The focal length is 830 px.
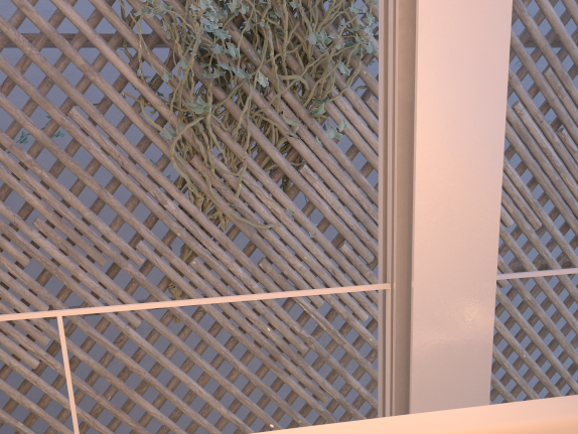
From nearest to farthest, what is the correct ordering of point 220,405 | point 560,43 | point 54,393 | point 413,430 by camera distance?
point 413,430
point 54,393
point 220,405
point 560,43

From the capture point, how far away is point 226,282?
300cm

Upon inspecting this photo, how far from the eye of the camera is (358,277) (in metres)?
3.12

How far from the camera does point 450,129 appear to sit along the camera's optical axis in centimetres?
143

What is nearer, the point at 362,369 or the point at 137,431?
the point at 137,431

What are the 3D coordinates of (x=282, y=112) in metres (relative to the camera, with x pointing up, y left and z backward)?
(0.29, 0.02, -2.87)

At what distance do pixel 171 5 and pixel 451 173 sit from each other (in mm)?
1653

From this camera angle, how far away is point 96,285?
2.78 meters

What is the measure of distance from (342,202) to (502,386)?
1001 mm

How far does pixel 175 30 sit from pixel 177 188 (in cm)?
43

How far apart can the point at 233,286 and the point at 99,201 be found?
0.50m

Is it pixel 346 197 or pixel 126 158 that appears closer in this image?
pixel 126 158

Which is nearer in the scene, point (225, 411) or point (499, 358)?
point (225, 411)

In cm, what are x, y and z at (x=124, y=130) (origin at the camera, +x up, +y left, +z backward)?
(25, 51, -288)

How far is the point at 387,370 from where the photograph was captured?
1528mm

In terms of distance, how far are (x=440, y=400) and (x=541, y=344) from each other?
7.02 ft

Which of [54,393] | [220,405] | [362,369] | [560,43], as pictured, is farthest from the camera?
[560,43]

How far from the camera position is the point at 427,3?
1411 mm

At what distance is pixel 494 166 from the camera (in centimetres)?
145

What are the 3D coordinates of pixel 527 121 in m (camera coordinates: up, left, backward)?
(0.31, -0.86, -3.36)

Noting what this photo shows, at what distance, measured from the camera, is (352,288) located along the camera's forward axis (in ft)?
4.91

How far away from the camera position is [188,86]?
296 centimetres

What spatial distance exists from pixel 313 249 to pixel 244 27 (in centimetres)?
69
